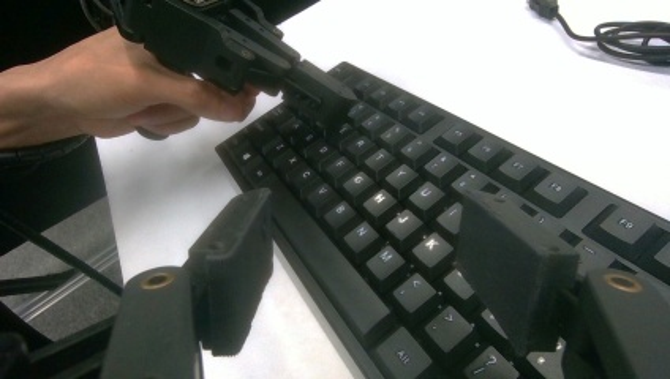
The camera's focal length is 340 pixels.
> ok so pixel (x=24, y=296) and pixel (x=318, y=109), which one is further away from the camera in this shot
pixel (x=24, y=296)
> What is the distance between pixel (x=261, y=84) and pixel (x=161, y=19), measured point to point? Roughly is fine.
6 cm
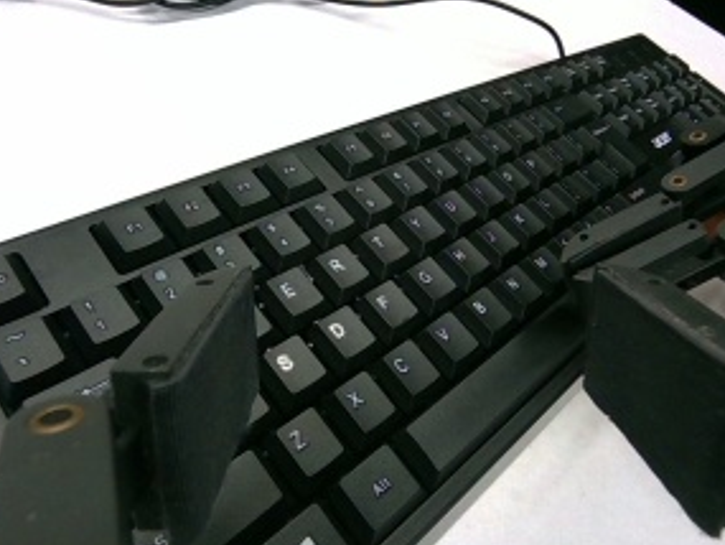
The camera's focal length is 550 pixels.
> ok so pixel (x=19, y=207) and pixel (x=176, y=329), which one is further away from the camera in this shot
pixel (x=19, y=207)
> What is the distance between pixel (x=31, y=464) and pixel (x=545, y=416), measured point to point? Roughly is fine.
16 cm
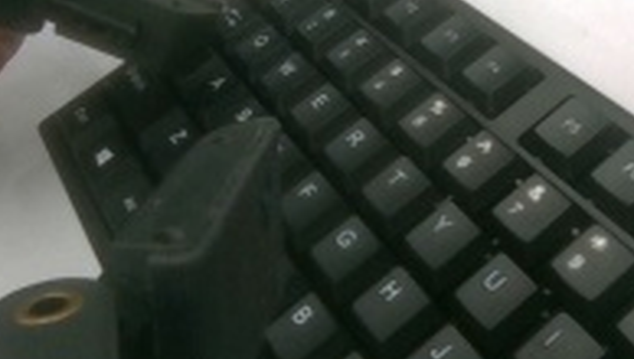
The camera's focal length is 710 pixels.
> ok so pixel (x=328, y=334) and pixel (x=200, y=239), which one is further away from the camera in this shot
pixel (x=328, y=334)
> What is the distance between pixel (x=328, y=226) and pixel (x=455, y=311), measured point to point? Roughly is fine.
4 cm
